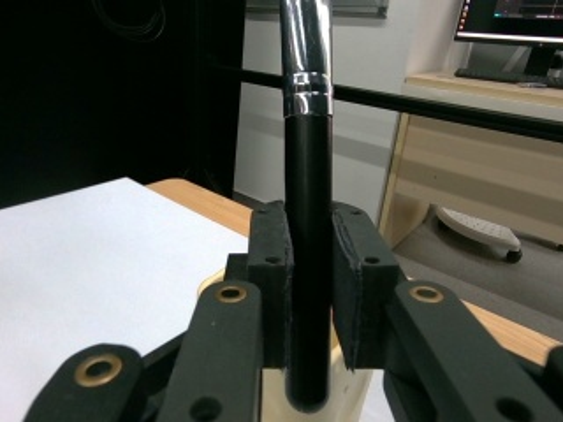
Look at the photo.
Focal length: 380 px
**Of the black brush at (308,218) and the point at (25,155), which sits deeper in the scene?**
the point at (25,155)

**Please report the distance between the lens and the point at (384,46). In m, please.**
1.26 metres

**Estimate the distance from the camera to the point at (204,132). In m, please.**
1.52 metres

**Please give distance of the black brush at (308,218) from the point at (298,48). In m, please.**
0.04 metres

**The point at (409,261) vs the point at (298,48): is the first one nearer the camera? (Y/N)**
N

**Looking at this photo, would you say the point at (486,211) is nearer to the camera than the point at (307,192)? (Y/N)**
N

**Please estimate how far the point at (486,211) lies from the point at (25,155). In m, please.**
1.51 metres

